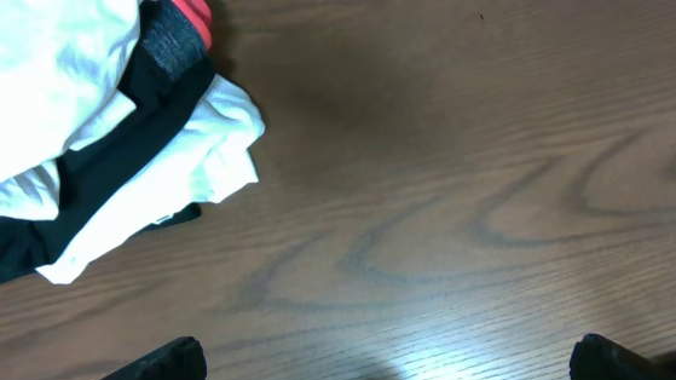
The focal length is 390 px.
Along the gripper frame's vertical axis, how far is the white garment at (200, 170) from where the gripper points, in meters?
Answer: down: 0.03 metres
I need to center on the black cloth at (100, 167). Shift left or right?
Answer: left
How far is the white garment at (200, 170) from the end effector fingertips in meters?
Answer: around 0.27 metres
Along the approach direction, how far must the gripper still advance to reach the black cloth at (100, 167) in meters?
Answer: around 0.18 metres
